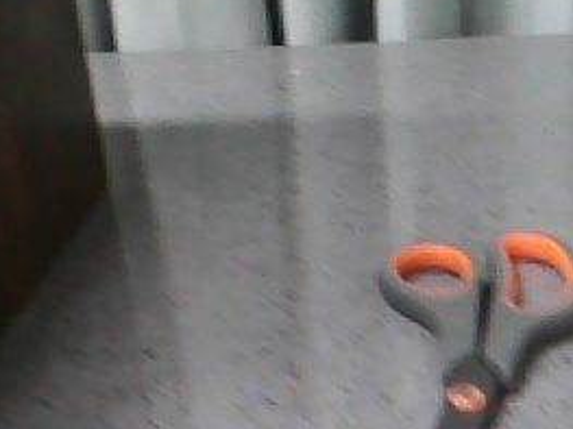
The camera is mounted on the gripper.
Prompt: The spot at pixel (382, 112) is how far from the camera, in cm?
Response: Close to 61.6 cm.

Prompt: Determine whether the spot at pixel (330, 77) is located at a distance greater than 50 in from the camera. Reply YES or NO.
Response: NO

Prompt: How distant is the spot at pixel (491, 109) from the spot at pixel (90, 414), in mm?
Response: ~334 mm

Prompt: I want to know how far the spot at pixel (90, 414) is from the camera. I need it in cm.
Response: Somewhere near 34.8 cm.

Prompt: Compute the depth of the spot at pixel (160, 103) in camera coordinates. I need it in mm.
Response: About 657 mm.

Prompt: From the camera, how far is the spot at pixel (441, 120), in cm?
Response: Its depth is about 59.3 cm.

